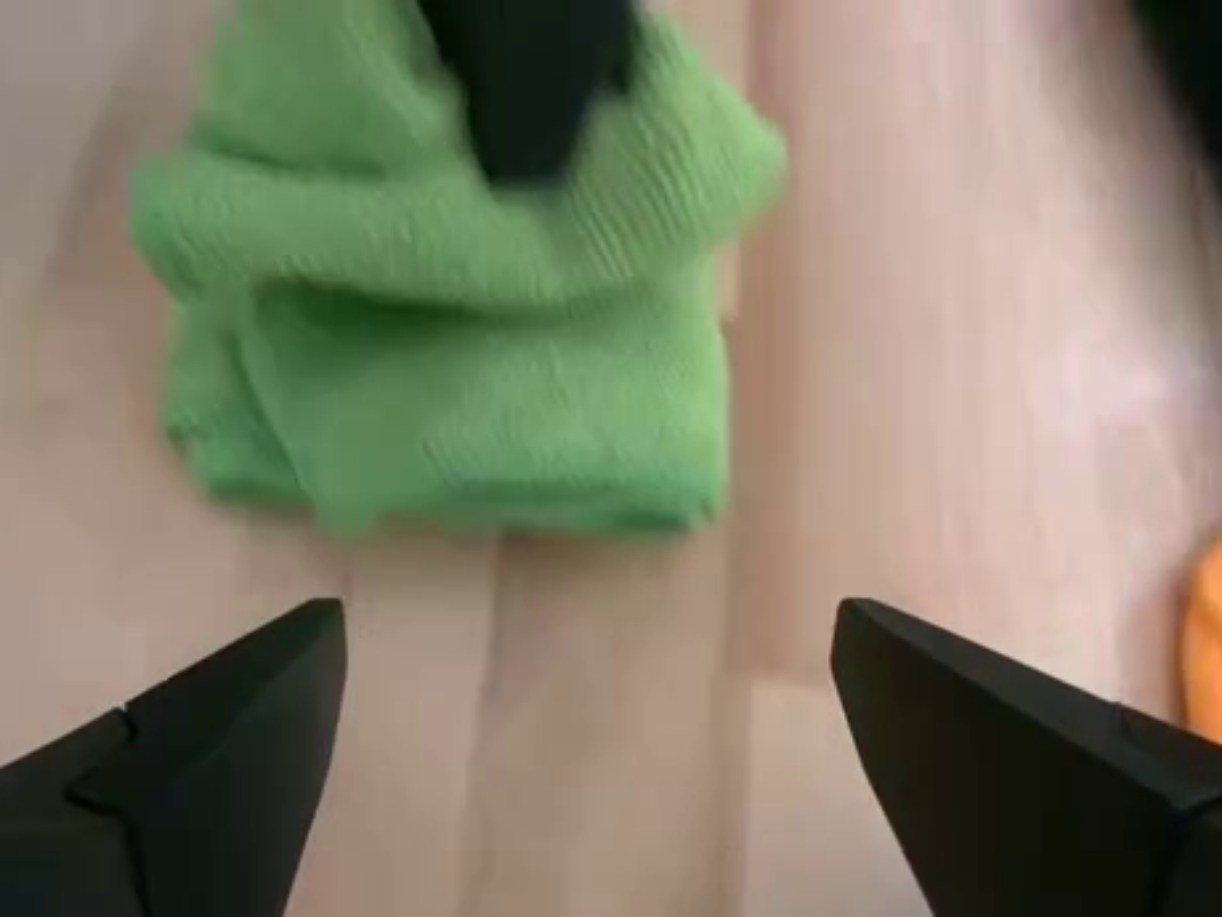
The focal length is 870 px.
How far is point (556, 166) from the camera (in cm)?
11.4
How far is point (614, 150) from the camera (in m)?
0.12
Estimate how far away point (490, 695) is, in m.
0.15
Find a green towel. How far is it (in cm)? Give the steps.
Location: (450, 357)
Edges: (458, 94), (458, 524)
Size in pixels = 524 − 94 = 430 px
Actual size ≈ 6.3 cm
Distance = focal length × actual size / size in pixels = 870 × 6.3 / 430 = 12.7 cm
